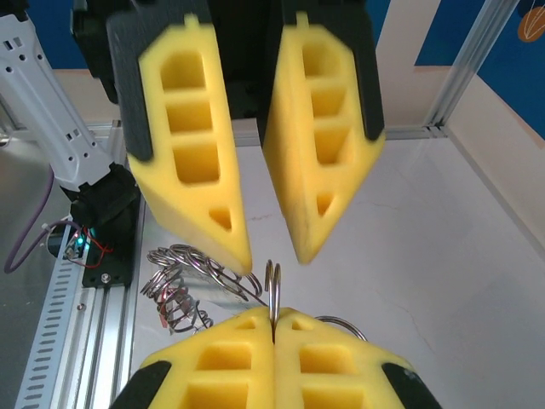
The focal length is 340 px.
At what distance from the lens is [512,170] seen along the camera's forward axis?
2.307ft

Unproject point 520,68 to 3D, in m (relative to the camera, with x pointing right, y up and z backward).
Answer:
(0.501, 0.272, -0.664)

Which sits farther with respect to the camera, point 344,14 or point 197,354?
point 344,14

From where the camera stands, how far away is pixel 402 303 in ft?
1.721

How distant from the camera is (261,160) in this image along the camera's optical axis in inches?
27.99

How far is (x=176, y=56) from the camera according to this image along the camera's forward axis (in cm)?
8.4

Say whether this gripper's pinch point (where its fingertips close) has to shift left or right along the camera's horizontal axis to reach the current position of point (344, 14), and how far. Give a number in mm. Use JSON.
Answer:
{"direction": "right", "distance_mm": 19}

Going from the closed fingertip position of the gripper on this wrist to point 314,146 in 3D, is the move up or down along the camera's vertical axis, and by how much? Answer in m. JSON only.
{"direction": "up", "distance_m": 0.049}

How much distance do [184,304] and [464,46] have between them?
2.629ft

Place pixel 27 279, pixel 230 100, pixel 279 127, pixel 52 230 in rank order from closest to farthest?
pixel 279 127, pixel 230 100, pixel 27 279, pixel 52 230

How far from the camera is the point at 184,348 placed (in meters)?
0.068

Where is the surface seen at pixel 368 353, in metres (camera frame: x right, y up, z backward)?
(0.020, -0.030, -0.067)

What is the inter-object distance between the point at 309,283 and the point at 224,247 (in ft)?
1.557

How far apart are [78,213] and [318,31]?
18.22 inches

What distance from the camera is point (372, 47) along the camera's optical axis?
0.309 feet

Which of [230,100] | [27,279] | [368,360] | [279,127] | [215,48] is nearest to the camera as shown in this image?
[368,360]

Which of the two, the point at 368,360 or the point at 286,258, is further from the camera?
the point at 286,258

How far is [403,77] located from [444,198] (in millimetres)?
313

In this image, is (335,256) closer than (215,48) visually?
No

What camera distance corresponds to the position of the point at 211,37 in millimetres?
84

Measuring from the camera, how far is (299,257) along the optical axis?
98 millimetres

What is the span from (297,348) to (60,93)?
43.2cm

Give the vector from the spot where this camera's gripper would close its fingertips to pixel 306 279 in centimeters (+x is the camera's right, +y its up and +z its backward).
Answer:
(5.5, -8.6, -44.5)

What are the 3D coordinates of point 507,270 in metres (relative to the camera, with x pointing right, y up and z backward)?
(0.414, -0.116, -0.580)

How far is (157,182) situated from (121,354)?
45.4 cm

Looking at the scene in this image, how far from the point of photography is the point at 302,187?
0.089 m

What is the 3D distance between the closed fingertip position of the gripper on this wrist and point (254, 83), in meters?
0.090
